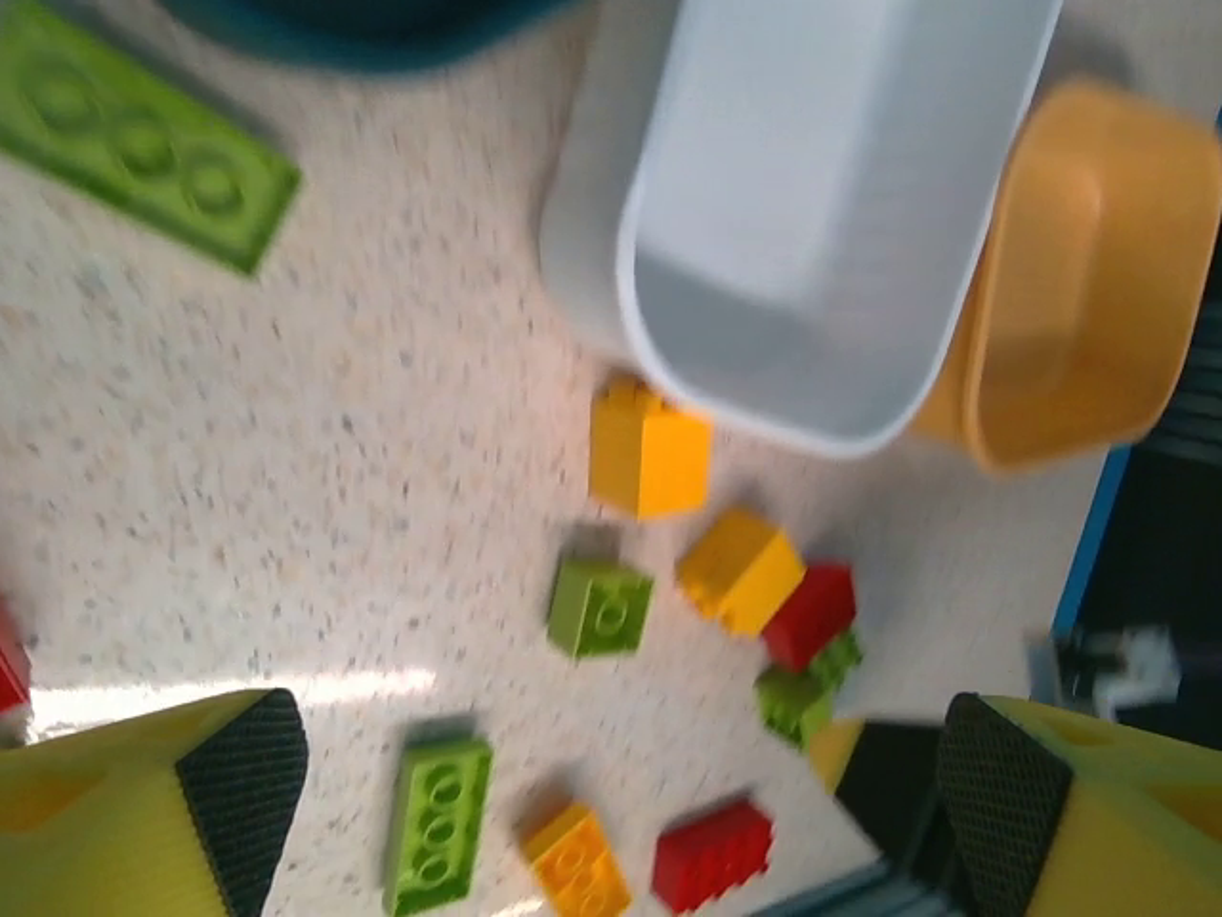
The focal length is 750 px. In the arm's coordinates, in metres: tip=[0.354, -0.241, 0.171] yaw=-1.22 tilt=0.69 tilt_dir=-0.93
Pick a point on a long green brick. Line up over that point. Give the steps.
Long green brick: pixel (144, 161)
Spot straight below the gripper: (286, 453)
Gap right in the picture ~ -0.025 m
Gap up in the picture ~ 0.077 m
Picture right, in the arm's axes = (cos(yaw), sin(yaw)) = (cos(-1.22), sin(-1.22)) = (0.344, -0.939)
Picture up, in the arm's axes = (-sin(yaw), cos(yaw)) = (0.939, 0.344)
Move = gap right * picture right + gap up * picture up = -0.025 * (0.344, -0.939) + 0.077 * (0.939, 0.344) = (0.064, 0.050) m
Goal = tip + move = (0.354, -0.241) + (0.064, 0.050) = (0.418, -0.191) m
Distance to move = sqrt(0.064**2 + 0.050**2) = 0.081 m
Lined up before moving (within 0.02 m)? 0.081 >= 0.02, so no
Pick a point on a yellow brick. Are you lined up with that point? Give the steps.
Yellow brick: pixel (650, 449)
Spot straight below the gripper: (286, 453)
Gap right in the picture ~ 0.109 m
Gap up in the picture ~ -0.011 m
Picture right, in the arm's axes = (cos(yaw), sin(yaw)) = (cos(-1.22), sin(-1.22)) = (0.344, -0.939)
Picture up, in the arm's axes = (-sin(yaw), cos(yaw)) = (0.939, 0.344)
Move = gap right * picture right + gap up * picture up = 0.109 * (0.344, -0.939) + (-0.011) * (0.939, 0.344) = (0.027, -0.106) m
Goal = tip + move = (0.354, -0.241) + (0.027, -0.106) = (0.381, -0.347) m
Distance to move = sqrt(0.027**2 + (-0.106)**2) = 0.109 m
Lined up (within 0.02 m)? 0.109 >= 0.02, so no
